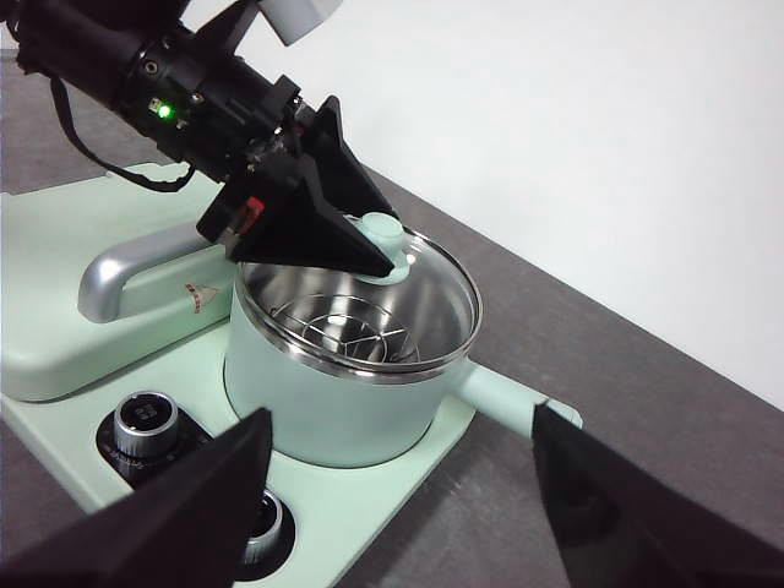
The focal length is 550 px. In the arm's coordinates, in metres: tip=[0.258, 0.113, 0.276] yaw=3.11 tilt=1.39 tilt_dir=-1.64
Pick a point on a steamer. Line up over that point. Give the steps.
Steamer: at (332, 406)
Spot straight below the gripper: below the image
Offset right in the image ≈ -0.005 m
Offset up in the image ≈ 0.139 m
Image right, in the arm's axes = (cos(yaw), sin(yaw)) = (cos(3.11), sin(3.11)) = (-1.000, 0.032)
Image up, in the arm's axes = (-sin(yaw), cos(yaw)) = (-0.032, -1.000)
Move = offset right · image right + offset up · image up = -0.005 · (-1.000, 0.032) + 0.139 · (-0.032, -1.000) = (0.001, -0.139) m
New position = tip + move = (0.258, 0.113) + (0.001, -0.139) = (0.259, -0.026) m
Distance to move = √(0.001² + (-0.139)²) = 0.139 m
Already lined up (within 0.02 m)? 0.139 ≥ 0.02, so no
